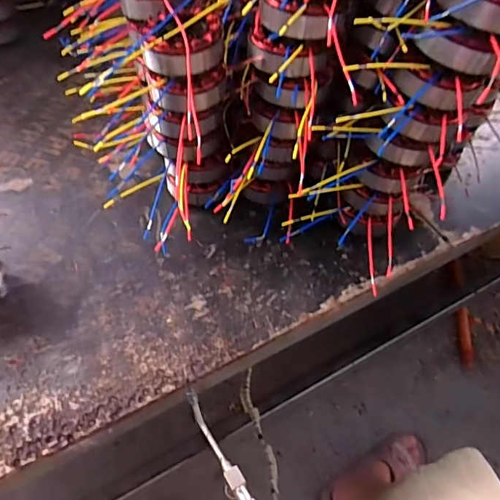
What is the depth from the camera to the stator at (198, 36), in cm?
47.2
